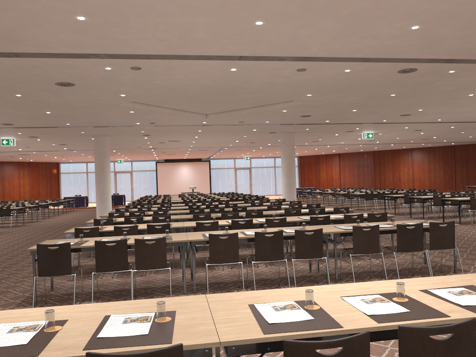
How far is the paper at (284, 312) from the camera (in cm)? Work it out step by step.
Edges: (254, 304), (313, 318)
Real size: about 39.5 cm
Size in pixels = sqrt((313 - 254)^2 + (318 - 304)^2) = 61 px
Focal length: about 410 px
Depth = focal length * real size / size in pixels = 410 * 39.5 / 61 = 265.5 cm
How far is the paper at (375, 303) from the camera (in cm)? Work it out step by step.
Edges: (341, 297), (408, 311)
Real size: about 45.6 cm
Size in pixels = sqrt((408 - 341)^2 + (311 - 297)^2) = 68 px
Depth = focal length * real size / size in pixels = 410 * 45.6 / 68 = 274.9 cm
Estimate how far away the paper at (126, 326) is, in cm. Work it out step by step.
Edges: (97, 337), (154, 313)
Real size: about 38.2 cm
Size in pixels = sqrt((154 - 97)^2 + (337 - 313)^2) = 62 px
Depth = focal length * real size / size in pixels = 410 * 38.2 / 62 = 252.6 cm
